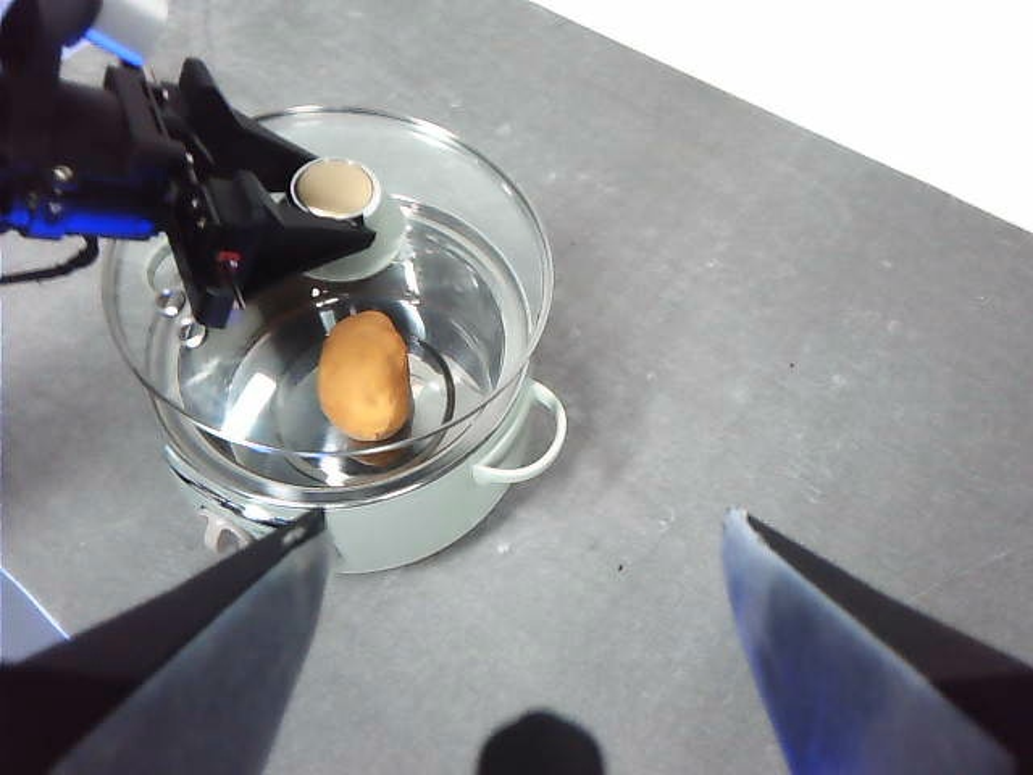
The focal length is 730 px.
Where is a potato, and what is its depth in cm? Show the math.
Location: (363, 391)
Opposite edges: (357, 313), (368, 440)
Size in pixels = √((368 - 357)² + (440 - 313)²) = 127 px
Actual size ≈ 8.9 cm
Distance from the camera = focal length × actual size / size in pixels = 730 × 8.9 / 127 = 51.2 cm
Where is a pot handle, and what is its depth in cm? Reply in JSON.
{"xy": [486, 475], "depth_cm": 43.3}
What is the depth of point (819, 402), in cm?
60.4
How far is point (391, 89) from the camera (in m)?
0.78
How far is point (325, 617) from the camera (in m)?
0.50
